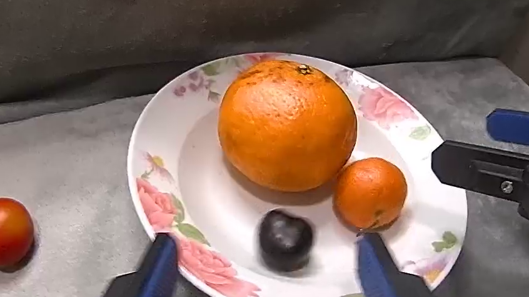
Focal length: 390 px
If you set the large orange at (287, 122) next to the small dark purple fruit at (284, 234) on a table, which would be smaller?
small dark purple fruit
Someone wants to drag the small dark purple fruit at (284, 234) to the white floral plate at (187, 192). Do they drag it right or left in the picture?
left
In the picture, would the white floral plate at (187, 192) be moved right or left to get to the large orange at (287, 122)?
right
